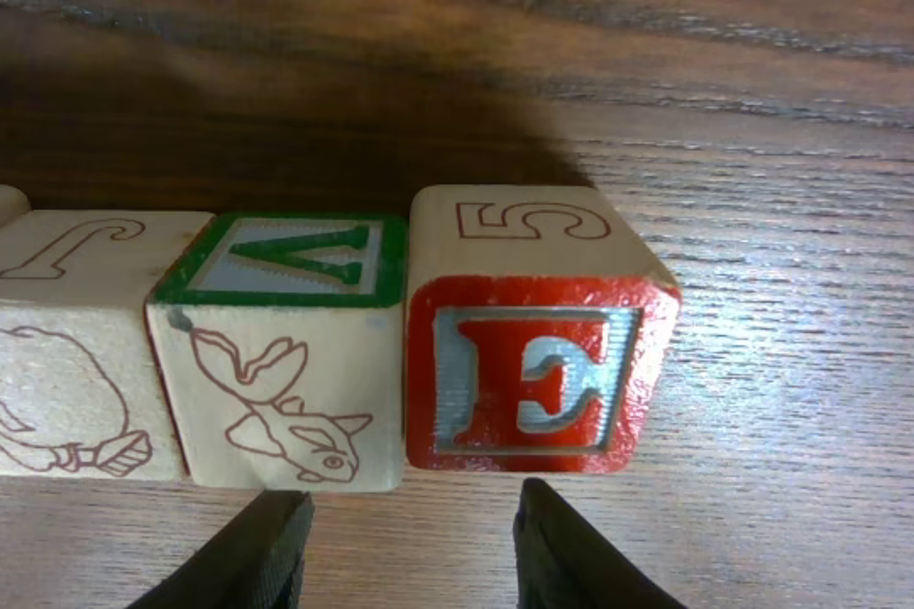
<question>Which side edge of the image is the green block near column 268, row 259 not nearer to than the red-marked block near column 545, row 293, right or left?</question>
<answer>right</answer>
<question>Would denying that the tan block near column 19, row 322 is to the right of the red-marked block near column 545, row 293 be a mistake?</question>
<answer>no</answer>
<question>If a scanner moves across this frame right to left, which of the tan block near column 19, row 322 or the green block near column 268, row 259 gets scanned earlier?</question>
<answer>the green block</answer>
